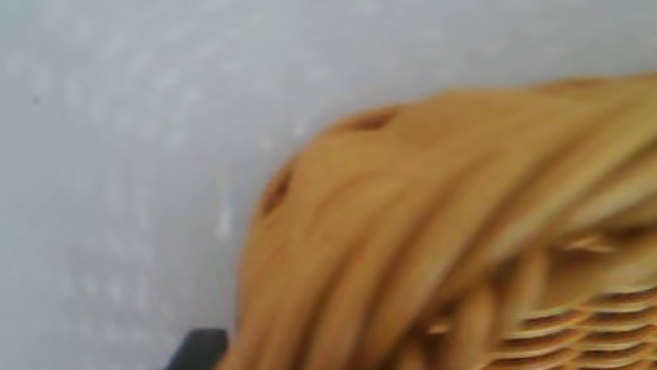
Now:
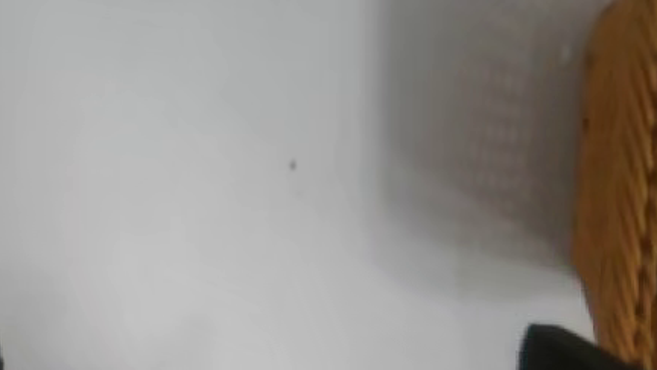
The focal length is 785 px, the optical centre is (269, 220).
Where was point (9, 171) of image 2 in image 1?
out of view
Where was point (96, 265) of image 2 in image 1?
out of view
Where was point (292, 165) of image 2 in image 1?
out of view
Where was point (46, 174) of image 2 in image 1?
out of view
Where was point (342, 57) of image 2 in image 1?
out of view
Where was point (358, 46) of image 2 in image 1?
out of view
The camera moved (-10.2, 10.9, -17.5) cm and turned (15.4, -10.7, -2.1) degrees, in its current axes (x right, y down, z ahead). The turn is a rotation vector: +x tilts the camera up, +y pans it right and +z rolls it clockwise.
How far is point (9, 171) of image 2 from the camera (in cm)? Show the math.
Match in image 1: out of view, so can't triangulate
Depth ≈ 32.5 cm
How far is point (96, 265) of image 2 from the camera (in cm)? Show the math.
Match in image 1: out of view, so can't triangulate
Depth ≈ 33.6 cm
